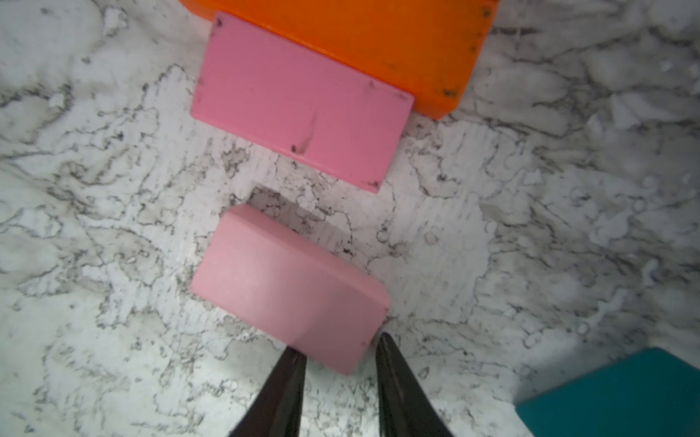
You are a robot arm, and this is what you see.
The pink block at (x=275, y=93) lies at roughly 7 centimetres from the camera.
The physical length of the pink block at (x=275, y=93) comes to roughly 6 centimetres.
